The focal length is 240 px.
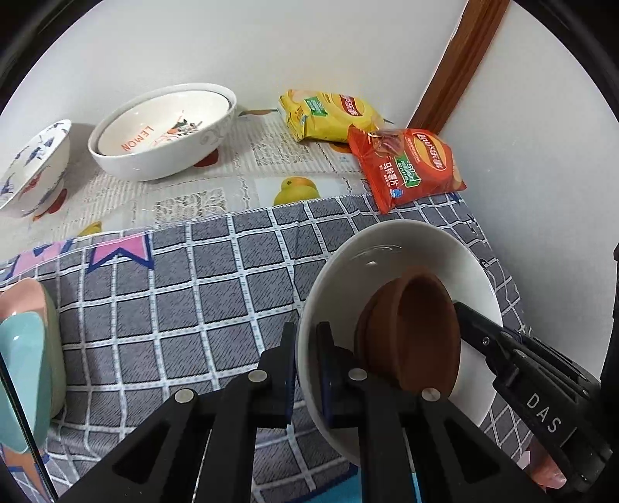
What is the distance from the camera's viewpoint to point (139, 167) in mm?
180

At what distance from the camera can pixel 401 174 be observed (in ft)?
0.82

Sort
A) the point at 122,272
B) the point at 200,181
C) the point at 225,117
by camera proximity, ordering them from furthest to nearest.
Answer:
the point at 200,181 → the point at 225,117 → the point at 122,272

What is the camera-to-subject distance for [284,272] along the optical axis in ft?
0.69

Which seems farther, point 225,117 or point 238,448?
point 225,117

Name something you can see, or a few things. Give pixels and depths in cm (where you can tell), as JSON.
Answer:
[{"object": "fruit-print tablecloth", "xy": [240, 170], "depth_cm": 26.2}, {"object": "red crisp bag", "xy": [406, 166], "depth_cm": 25.6}, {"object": "large white bowl marked LEMON", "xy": [163, 132], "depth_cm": 25.8}, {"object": "yellow crisp bag", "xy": [329, 116], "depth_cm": 28.3}, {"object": "teal bowl", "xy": [23, 348]}, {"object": "checked cloth", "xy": [194, 302], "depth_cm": 18.2}]

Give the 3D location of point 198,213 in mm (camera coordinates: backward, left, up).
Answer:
(-218, 108, 57)

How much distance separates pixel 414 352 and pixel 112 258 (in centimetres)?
26.2

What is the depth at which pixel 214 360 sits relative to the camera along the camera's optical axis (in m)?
0.17

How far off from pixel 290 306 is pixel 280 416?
0.450 ft

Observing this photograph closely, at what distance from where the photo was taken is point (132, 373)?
14.1 cm

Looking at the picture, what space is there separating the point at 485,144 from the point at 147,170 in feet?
1.92

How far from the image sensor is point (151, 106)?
0.768 feet

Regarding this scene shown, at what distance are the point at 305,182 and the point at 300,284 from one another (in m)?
0.13

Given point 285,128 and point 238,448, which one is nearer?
point 238,448

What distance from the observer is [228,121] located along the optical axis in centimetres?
21.8

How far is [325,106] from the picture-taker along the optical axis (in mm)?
286

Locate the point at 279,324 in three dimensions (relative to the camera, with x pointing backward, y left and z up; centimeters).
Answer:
(-19.0, 2.1, -4.5)
